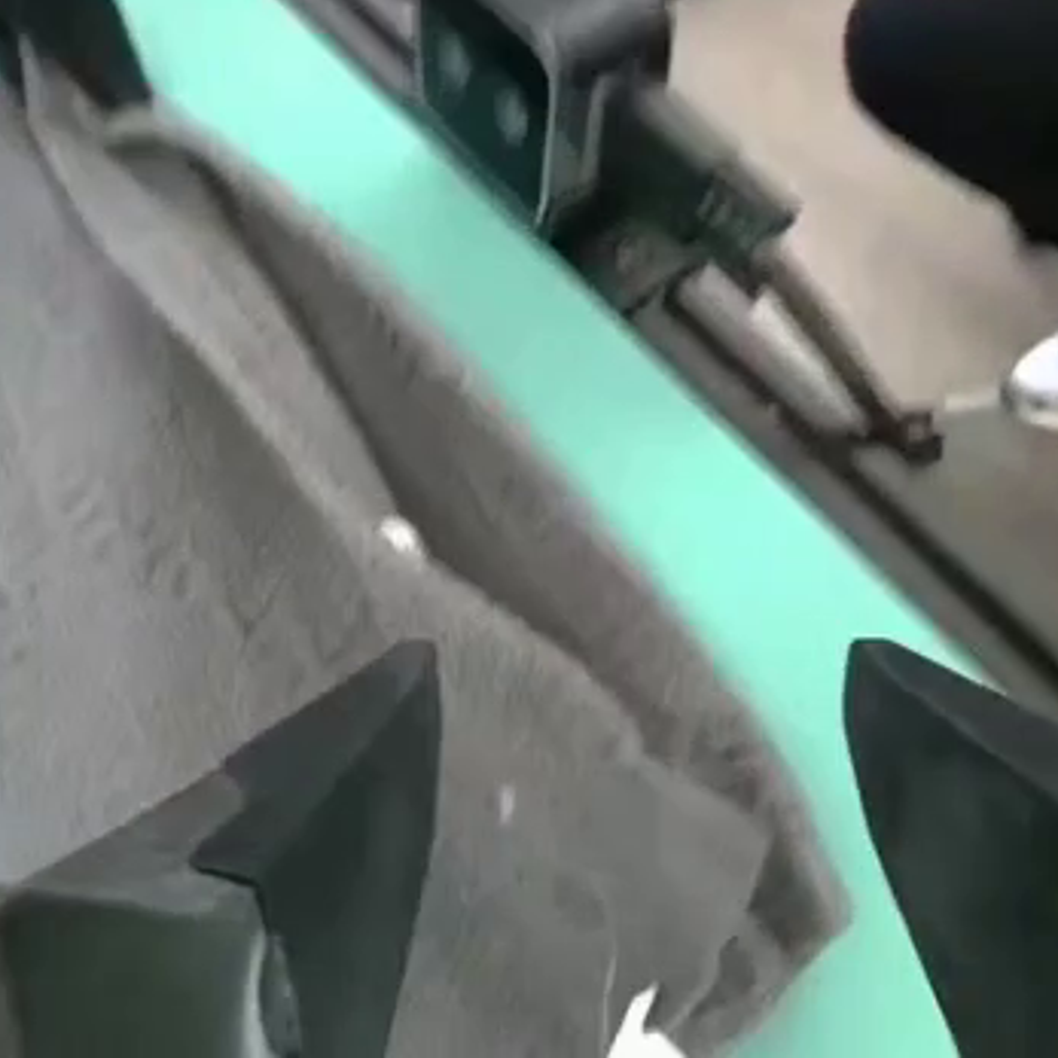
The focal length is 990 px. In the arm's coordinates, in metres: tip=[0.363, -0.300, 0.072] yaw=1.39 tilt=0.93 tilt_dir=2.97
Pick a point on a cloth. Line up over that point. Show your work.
Cloth: pixel (25, 434)
Going straight down, the gripper lands at: (621, 829)
Error right in the picture ≈ -0.113 m
Error up in the picture ≈ 0.075 m
Picture right, in the arm's axes = (cos(yaw), sin(yaw)) = (cos(1.39), sin(1.39)) = (0.180, 0.984)
Picture up, in the arm's axes = (-sin(yaw), cos(yaw)) = (-0.984, 0.180)
Move = error right · picture right + error up · picture up = -0.113 · (0.180, 0.984) + 0.075 · (-0.984, 0.180) = (-0.094, -0.098) m
New position = tip + move = (0.363, -0.300) + (-0.094, -0.098) = (0.269, -0.398) m
Distance to move = √((-0.094)² + (-0.098)²) = 0.136 m
Lined up before the move (within 0.02 m)? 0.136 ≥ 0.02, so no
